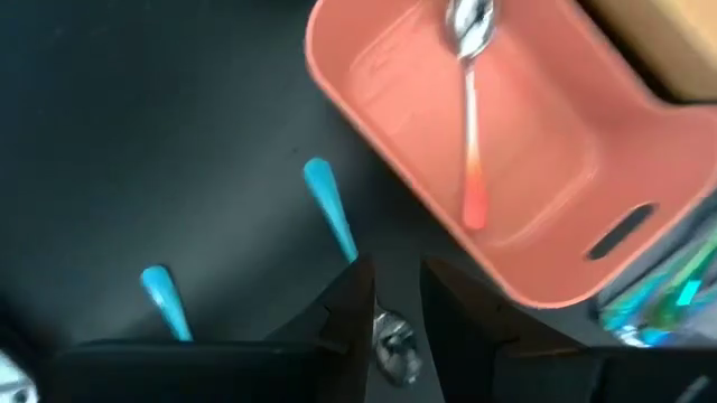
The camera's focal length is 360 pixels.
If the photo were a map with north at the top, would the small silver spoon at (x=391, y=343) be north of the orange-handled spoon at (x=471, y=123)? no
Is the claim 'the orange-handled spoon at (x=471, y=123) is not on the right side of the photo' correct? no
